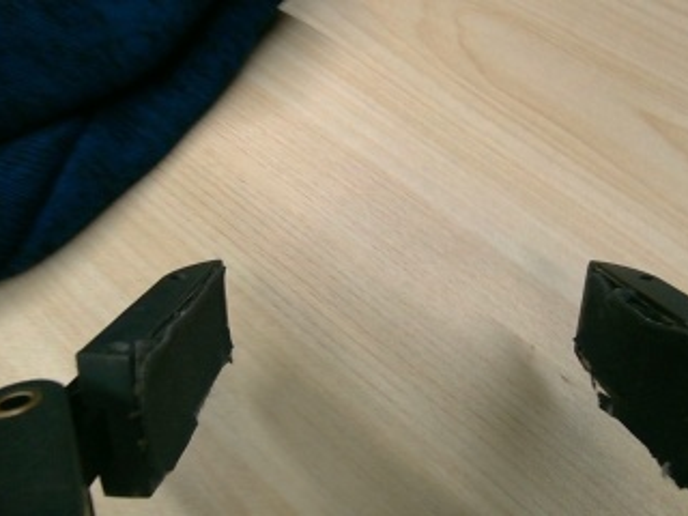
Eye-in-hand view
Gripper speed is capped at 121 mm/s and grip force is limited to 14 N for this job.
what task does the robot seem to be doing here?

Possibly handling or folding fabric

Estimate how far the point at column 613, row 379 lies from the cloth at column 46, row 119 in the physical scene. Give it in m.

0.152 m

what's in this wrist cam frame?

Two worn black gripper fingers are open over a light wood-grain surface, with dark blue fabric in the upper left corner.

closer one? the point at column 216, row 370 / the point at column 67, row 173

The point at column 216, row 370

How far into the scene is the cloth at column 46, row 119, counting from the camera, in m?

0.132 m

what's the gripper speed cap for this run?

The gripper speed is capped at 121 mm/s.

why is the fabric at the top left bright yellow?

It isn't yellow, the fabric there is dark blue.

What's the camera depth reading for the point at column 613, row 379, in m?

0.078 m

